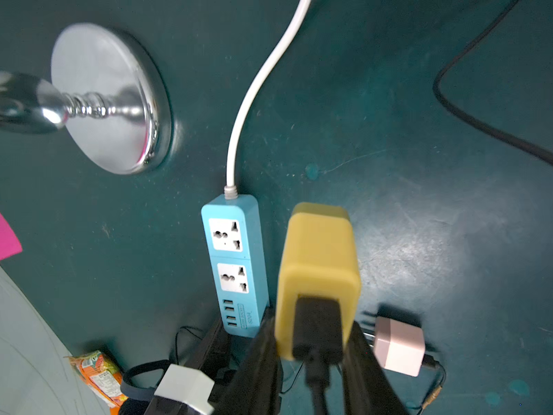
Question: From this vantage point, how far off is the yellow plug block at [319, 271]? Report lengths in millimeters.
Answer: It's about 73 mm away.

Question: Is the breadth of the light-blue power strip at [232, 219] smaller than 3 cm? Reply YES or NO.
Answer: NO.

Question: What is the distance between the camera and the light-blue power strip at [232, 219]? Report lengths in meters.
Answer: Roughly 0.232 m from the viewpoint.

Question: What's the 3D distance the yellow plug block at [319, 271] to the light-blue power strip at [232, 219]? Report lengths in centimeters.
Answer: Roughly 17.6 cm.

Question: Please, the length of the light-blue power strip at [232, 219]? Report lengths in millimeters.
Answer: It measures roughly 156 mm.

